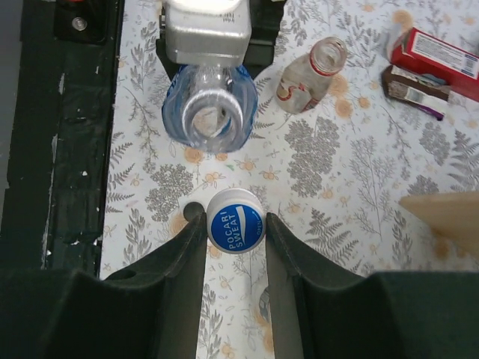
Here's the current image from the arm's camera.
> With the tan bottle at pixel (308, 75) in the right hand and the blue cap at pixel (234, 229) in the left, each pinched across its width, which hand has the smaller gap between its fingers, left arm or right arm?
left arm
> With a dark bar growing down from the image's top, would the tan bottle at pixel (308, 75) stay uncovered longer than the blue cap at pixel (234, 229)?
no
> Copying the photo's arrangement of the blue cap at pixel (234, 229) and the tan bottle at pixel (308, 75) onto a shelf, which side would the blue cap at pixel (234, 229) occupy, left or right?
left
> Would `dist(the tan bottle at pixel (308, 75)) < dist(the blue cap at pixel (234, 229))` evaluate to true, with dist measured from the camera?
no
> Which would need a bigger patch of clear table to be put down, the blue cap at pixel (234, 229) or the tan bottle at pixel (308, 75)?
the tan bottle
